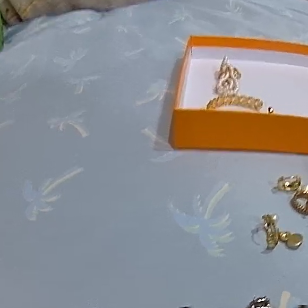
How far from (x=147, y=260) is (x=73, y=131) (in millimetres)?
150

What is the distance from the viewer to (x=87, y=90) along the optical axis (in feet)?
1.112

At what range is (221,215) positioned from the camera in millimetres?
178

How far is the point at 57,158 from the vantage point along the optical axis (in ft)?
0.789

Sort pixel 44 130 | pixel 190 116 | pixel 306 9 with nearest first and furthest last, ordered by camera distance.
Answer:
pixel 190 116
pixel 44 130
pixel 306 9

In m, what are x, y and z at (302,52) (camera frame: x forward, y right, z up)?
(0.368, 0.174, 0.136)

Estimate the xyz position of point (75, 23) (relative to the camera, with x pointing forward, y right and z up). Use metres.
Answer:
(0.522, -0.143, 0.225)

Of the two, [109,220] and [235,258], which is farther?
[109,220]

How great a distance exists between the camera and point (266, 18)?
47.1cm

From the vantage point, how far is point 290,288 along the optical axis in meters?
0.134

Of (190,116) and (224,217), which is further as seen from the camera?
(190,116)

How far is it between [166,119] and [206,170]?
77mm

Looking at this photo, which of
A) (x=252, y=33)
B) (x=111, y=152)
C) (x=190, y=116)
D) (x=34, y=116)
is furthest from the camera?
(x=252, y=33)

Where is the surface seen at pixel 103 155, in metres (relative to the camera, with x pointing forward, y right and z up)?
(0.238, -0.037, 0.000)

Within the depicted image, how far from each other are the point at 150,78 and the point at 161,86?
0.085ft

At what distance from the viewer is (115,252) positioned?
6.43 inches

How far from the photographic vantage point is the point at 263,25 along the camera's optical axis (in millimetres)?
464

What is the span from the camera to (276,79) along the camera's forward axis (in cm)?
34.0

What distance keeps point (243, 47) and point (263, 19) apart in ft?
0.451

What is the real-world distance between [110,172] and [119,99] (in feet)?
0.376

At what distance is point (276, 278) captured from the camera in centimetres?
14.0

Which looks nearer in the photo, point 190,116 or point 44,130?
point 190,116

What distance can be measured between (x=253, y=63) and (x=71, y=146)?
0.799 feet
